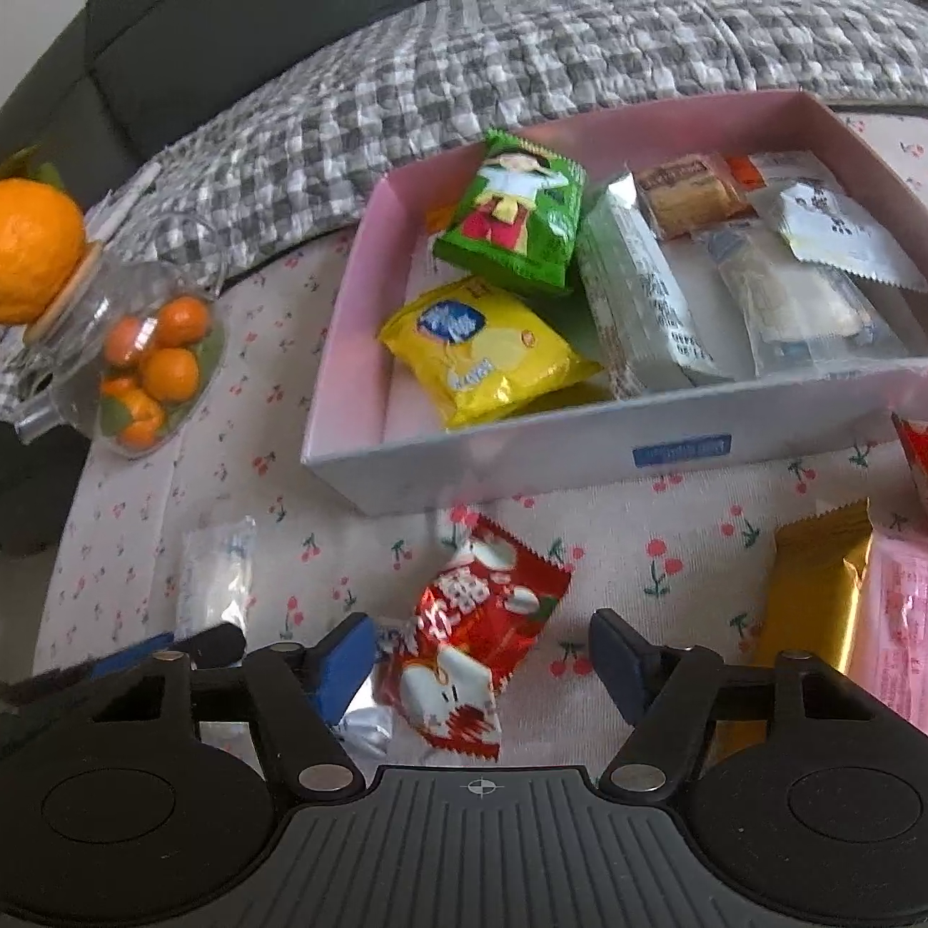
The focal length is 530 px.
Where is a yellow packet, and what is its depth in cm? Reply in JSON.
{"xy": [468, 340], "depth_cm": 20.3}
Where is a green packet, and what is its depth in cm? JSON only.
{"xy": [512, 230], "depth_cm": 18.9}
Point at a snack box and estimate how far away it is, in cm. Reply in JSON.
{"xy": [365, 397], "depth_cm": 21.9}
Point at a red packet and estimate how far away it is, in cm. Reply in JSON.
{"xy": [488, 604], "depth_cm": 15.6}
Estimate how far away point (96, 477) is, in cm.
34.5
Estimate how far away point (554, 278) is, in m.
0.20
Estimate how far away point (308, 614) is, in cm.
21.1
